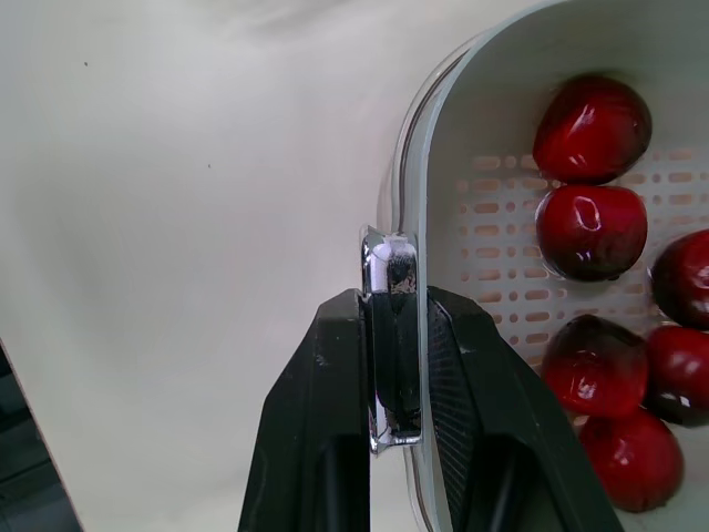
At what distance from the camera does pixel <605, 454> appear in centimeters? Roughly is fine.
13 centimetres
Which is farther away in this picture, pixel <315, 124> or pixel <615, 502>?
pixel <315, 124>
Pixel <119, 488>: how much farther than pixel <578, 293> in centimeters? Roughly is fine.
4 centimetres
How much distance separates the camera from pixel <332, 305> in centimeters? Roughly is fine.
9 centimetres
